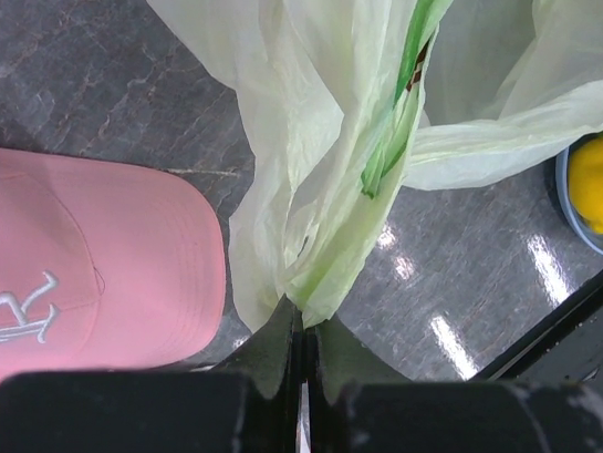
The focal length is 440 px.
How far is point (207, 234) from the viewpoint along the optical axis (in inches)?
11.12

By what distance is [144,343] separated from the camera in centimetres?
29.2

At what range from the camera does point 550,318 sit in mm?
435

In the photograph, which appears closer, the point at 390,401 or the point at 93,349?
the point at 390,401

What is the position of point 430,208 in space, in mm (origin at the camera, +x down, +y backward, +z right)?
(-15, -364, 109)

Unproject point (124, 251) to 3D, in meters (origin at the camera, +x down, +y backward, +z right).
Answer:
(0.016, -0.266, -0.108)

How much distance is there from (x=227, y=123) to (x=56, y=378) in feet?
0.94

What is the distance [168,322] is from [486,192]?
0.28 meters

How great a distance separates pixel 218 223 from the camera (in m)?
0.29

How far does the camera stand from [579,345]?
1.450 feet

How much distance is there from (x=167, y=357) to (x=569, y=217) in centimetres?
35.3

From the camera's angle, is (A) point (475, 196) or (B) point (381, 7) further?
(A) point (475, 196)

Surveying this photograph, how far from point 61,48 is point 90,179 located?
8.3cm

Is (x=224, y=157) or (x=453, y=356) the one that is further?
(x=453, y=356)

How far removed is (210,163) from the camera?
1.016 ft

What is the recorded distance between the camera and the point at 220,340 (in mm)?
338

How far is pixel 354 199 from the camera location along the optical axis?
0.377ft
